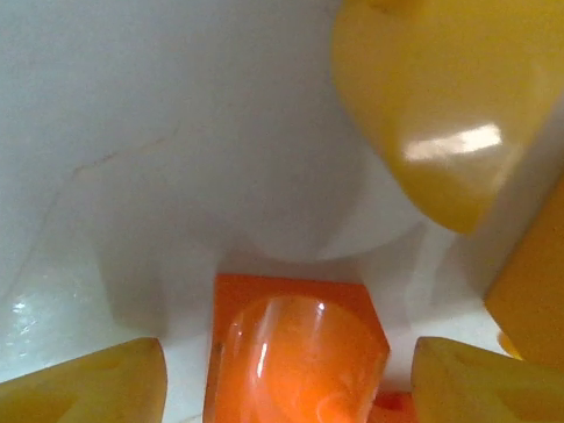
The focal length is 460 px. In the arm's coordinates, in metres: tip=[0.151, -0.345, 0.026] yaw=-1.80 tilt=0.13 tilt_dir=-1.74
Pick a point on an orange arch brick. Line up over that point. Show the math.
Orange arch brick: pixel (298, 372)
Going straight down, the gripper lands at: (288, 361)
Error right in the image: about 0.001 m
Error up in the image: about 0.002 m
Image right, in the arm's axes = (cos(yaw), sin(yaw)) = (cos(-1.80), sin(-1.80)) = (-0.227, -0.974)
Image up, in the arm's axes = (-sin(yaw), cos(yaw)) = (0.974, -0.227)
Move = error right * image right + error up * image up = 0.001 * (-0.227, -0.974) + 0.002 * (0.974, -0.227) = (0.002, -0.001) m
New position = tip + move = (0.151, -0.345) + (0.002, -0.001) = (0.153, -0.346) m
Length of the move = sqrt(0.002^2 + (-0.001)^2) = 0.002 m
Lined up before moving (within 0.02 m)? 0.002 < 0.02, so yes
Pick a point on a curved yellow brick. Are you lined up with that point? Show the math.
Curved yellow brick: pixel (466, 65)
Going straight down, the gripper lands at: (288, 361)
Error right in the image: about 0.015 m
Error up in the image: about 0.063 m
Image right, in the arm's axes = (cos(yaw), sin(yaw)) = (cos(-1.80), sin(-1.80)) = (-0.227, -0.974)
Image up, in the arm's axes = (-sin(yaw), cos(yaw)) = (0.974, -0.227)
Move = error right * image right + error up * image up = 0.015 * (-0.227, -0.974) + 0.063 * (0.974, -0.227) = (0.058, -0.029) m
New position = tip + move = (0.151, -0.345) + (0.058, -0.029) = (0.209, -0.374) m
Length of the move = sqrt(0.058^2 + (-0.029)^2) = 0.065 m
Lined up (within 0.02 m)? 0.065 >= 0.02, so no
